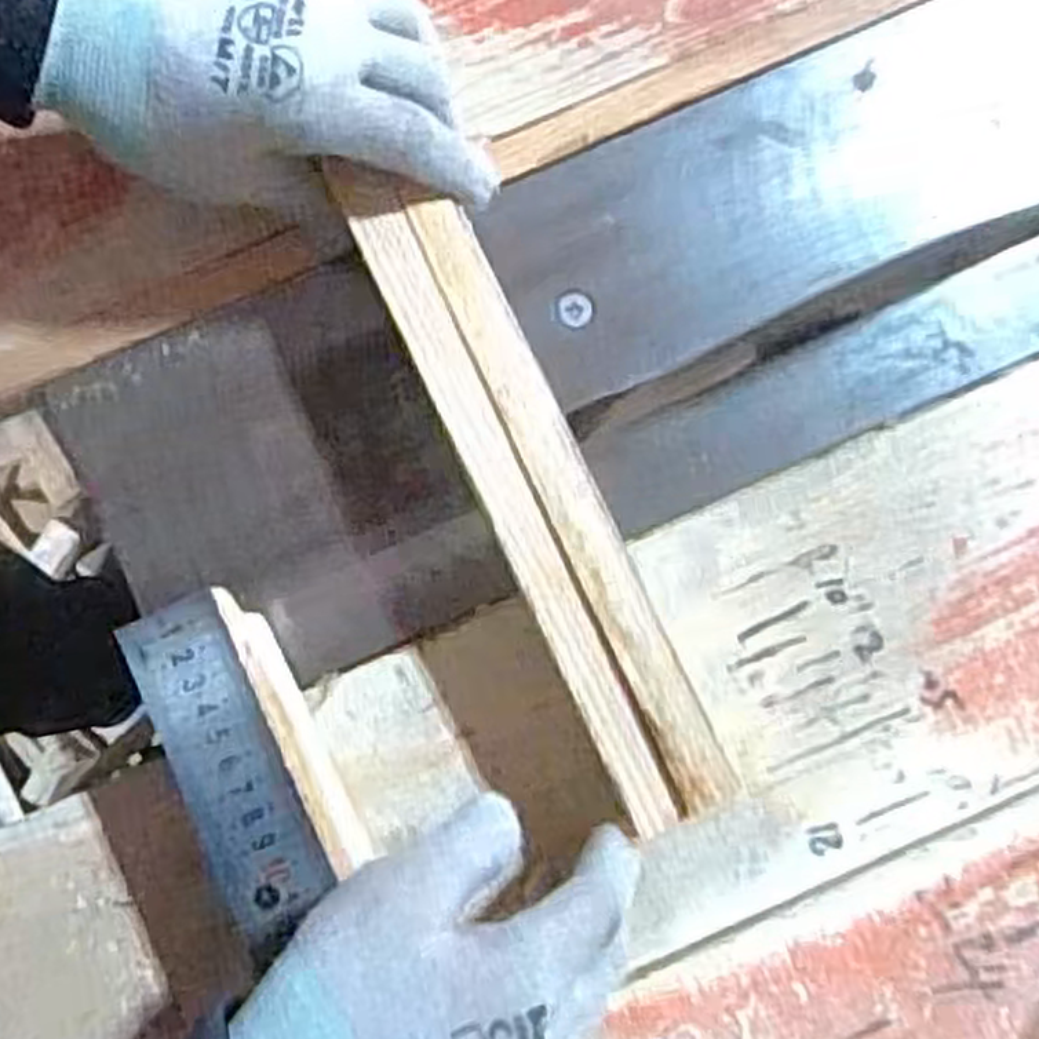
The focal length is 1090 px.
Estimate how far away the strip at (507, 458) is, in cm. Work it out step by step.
Endpoints: (383, 177), (691, 812)
True size ≈ 25.1 cm
Size in pixels = √((691 - 383)² + (812 - 177)²) = 706 px
Depth = focal length · true size / size in pixels = 1090 · 25.1 / 706 = 38.8 cm
